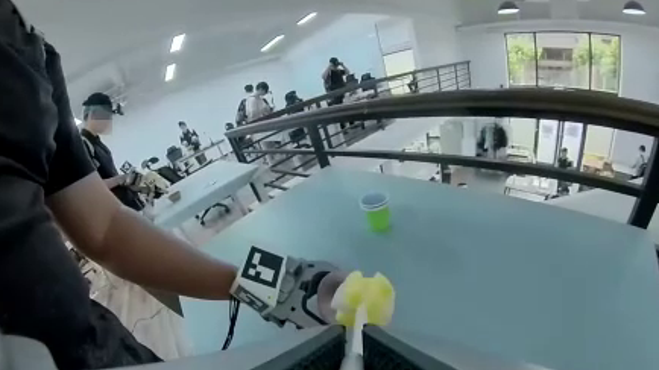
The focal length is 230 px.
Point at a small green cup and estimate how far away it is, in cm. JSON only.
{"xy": [375, 214], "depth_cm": 54.0}
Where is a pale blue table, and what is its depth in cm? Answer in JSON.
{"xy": [521, 270], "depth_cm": 37.8}
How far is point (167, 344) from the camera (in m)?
1.299
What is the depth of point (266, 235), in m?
0.696
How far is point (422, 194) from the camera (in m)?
0.669
